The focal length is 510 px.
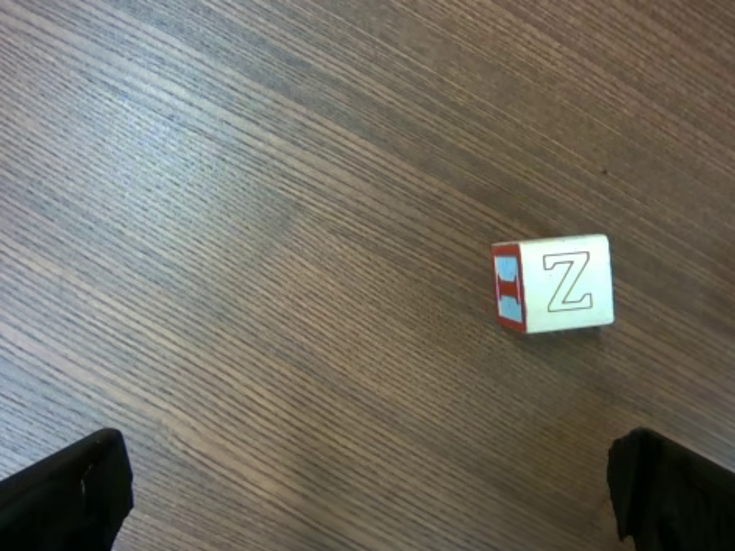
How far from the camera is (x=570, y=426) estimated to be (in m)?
0.20

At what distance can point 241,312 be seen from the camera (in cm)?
18.6

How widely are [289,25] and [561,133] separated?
10.9 centimetres

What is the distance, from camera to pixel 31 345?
0.596 ft

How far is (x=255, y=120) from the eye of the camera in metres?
0.18

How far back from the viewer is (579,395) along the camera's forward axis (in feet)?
0.64

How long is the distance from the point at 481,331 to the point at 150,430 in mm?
127

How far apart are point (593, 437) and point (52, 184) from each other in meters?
0.22

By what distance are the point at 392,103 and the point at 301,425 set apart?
0.407 ft

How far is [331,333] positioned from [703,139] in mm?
164

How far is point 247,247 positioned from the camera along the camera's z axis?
18.6cm

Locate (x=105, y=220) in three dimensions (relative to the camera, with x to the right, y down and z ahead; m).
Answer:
(-0.093, -0.019, 0.182)

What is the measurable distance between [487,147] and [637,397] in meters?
0.12

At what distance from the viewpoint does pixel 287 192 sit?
0.19 m

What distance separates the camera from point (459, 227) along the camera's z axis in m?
0.19

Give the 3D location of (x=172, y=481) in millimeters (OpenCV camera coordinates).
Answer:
(-71, 76, 186)

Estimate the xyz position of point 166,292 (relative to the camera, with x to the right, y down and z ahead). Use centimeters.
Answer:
(-7.3, 0.6, 18.4)

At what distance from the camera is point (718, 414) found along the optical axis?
0.20m
